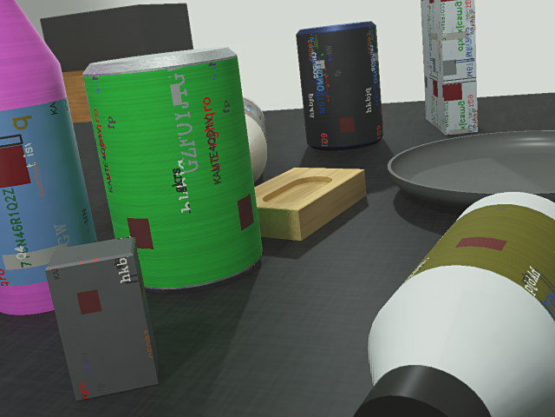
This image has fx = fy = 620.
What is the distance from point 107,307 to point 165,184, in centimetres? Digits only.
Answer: 8
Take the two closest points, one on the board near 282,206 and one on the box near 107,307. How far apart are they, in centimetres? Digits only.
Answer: 13
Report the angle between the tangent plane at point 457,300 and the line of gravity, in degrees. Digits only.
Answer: 62
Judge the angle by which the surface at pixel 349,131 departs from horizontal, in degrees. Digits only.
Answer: 90
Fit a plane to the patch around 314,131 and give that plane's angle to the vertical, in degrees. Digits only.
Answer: 0
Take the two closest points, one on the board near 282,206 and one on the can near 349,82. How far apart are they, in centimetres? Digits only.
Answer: 13
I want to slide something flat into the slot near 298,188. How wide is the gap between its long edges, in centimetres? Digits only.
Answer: 3
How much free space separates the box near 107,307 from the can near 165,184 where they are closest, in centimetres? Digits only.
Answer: 6
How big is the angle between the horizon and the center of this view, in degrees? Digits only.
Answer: 17
